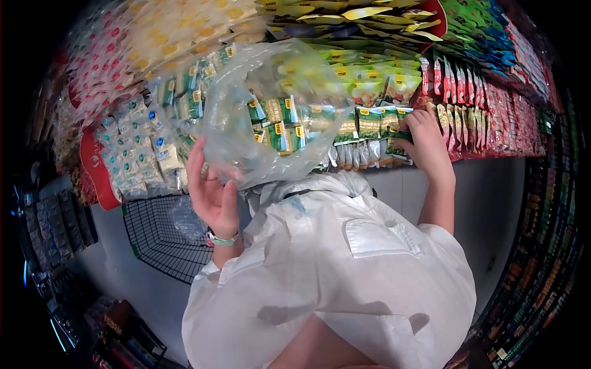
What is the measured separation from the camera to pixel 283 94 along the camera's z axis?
32.7 centimetres

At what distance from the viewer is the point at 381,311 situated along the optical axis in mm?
153

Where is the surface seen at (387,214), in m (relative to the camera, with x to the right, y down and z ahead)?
(0.148, 0.032, 0.300)

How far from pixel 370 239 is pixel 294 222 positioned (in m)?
0.124

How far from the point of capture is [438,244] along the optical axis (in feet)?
0.816

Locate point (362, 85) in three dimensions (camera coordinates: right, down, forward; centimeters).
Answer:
(11.7, -21.0, 30.3)

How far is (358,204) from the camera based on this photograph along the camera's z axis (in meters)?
0.355

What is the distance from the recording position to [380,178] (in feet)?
4.309

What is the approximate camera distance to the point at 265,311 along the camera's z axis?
0.583 feet

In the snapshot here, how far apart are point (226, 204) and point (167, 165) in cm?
25.5

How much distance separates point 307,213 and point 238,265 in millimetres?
138

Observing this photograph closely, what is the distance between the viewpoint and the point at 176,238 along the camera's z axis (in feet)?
3.334

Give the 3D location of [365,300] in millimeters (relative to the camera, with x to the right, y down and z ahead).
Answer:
(66, 108, 165)

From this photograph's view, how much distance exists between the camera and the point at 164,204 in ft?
3.150

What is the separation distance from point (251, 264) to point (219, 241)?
0.086 m

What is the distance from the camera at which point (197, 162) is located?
18.9 centimetres
